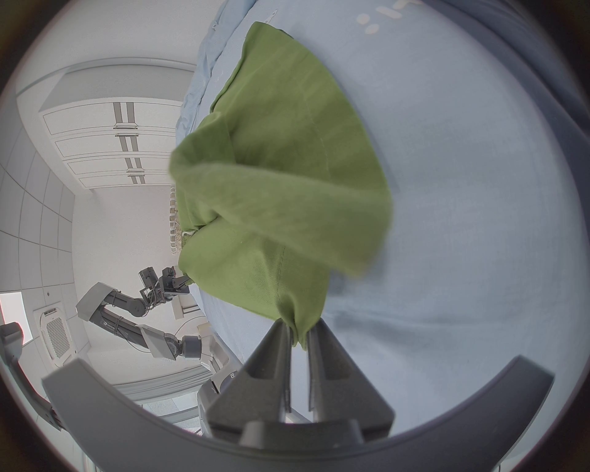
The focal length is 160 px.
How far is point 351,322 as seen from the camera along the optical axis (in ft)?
0.271

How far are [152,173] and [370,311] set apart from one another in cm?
258.2

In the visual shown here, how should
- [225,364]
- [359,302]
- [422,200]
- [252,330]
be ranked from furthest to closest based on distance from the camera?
[225,364] > [252,330] > [359,302] > [422,200]

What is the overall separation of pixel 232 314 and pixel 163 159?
2.107 metres

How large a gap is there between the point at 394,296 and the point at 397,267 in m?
0.014

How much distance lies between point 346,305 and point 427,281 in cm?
4.6

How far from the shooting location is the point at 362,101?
0.210 ft

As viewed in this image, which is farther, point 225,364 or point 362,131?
point 225,364

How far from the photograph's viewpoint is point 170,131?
1085mm

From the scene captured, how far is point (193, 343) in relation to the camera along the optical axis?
0.414 metres

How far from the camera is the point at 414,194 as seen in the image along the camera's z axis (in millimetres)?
55

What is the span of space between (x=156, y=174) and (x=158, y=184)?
321 millimetres

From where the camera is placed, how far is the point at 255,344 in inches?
7.63

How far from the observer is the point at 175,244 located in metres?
0.477

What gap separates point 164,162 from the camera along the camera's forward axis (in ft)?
4.836

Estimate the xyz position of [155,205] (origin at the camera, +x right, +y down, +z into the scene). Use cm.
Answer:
(-223.9, -49.7, 204.3)

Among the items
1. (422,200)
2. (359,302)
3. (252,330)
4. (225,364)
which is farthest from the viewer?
(225,364)

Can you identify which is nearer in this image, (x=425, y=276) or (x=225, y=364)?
(x=425, y=276)

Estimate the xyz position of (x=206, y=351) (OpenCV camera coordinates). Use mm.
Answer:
(-282, 369, 405)

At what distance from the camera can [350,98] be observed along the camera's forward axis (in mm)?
68

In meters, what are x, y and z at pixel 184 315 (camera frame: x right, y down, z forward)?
(-2.131, 1.534, 2.518)

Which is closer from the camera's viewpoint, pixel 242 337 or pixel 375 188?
pixel 375 188

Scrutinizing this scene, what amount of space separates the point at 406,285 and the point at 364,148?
6.6 cm
